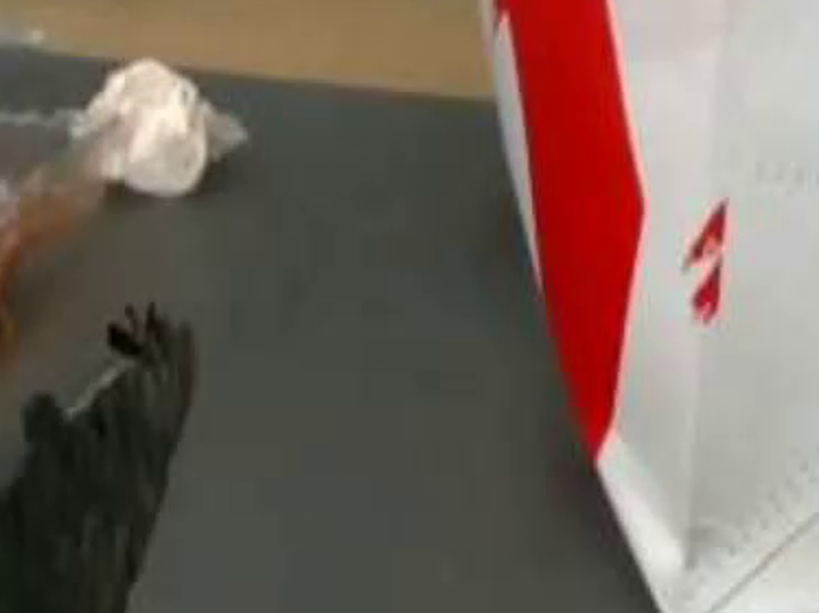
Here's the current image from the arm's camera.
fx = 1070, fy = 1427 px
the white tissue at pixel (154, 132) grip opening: 6 cm
